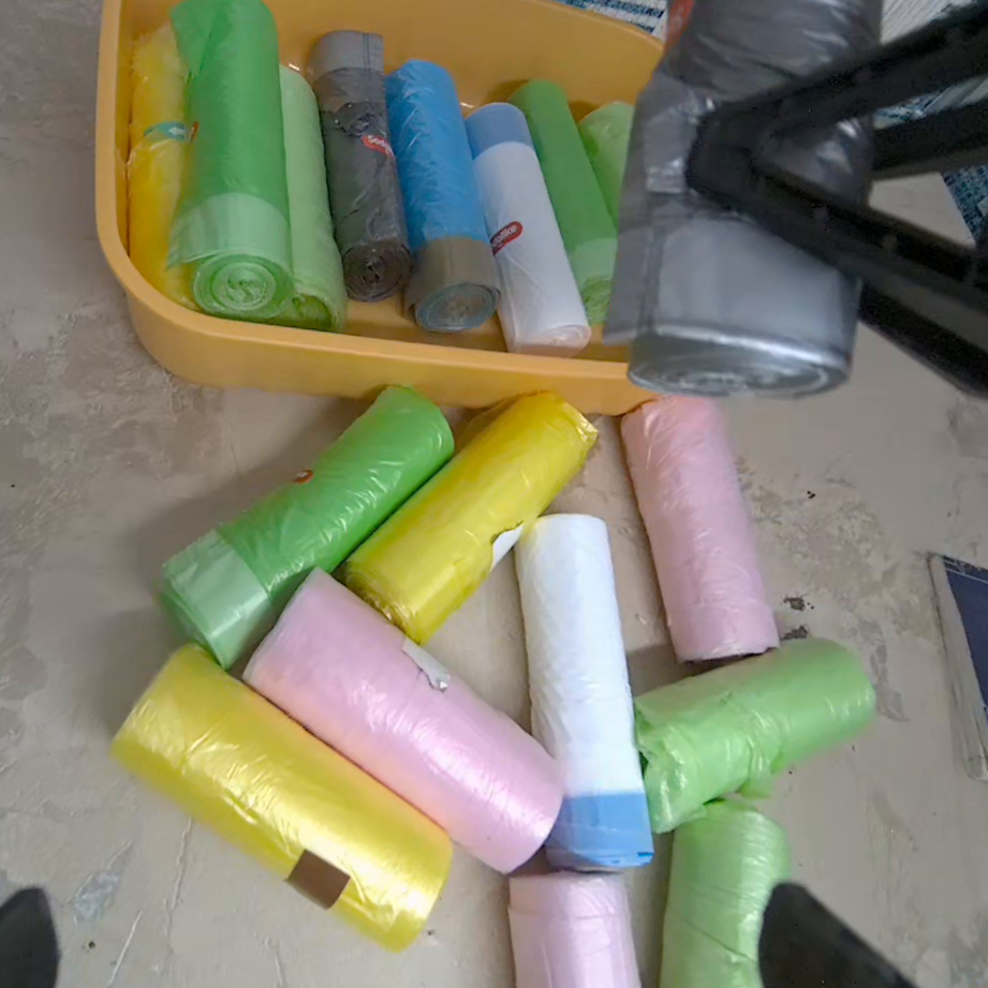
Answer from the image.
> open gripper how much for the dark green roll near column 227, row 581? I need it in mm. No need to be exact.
approximately 39 millimetres
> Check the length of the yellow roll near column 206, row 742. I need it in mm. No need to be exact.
approximately 127 millimetres
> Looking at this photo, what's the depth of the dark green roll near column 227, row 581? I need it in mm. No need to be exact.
approximately 284 millimetres
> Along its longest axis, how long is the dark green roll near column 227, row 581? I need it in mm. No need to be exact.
approximately 144 millimetres
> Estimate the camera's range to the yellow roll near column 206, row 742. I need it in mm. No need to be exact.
approximately 254 millimetres
